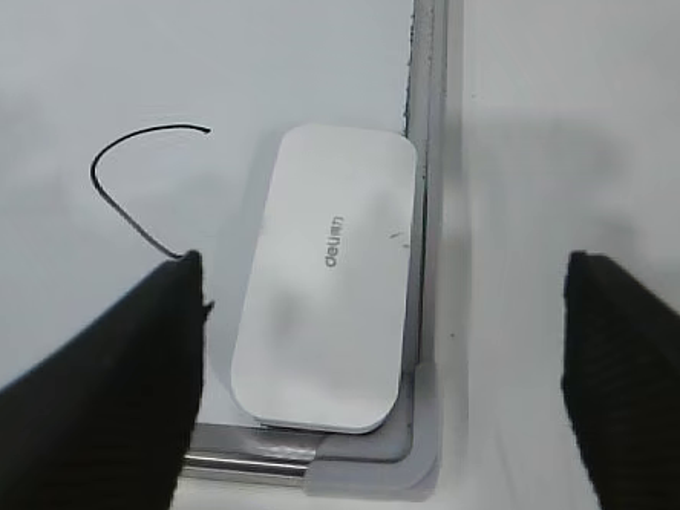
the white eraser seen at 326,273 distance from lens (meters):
0.289
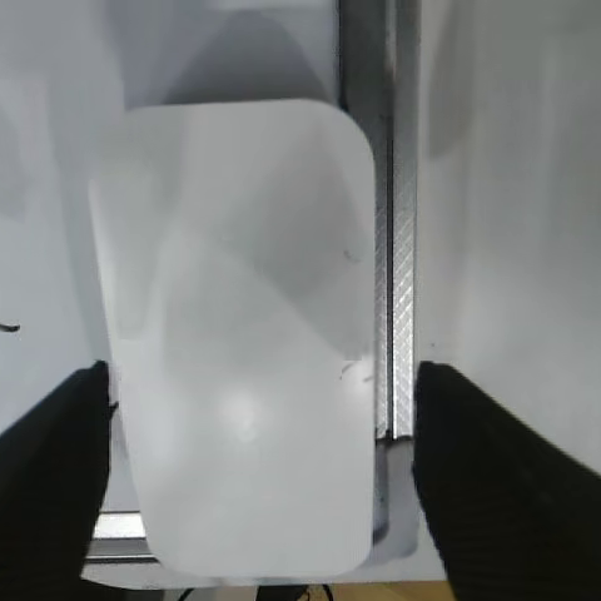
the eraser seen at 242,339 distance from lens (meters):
0.137
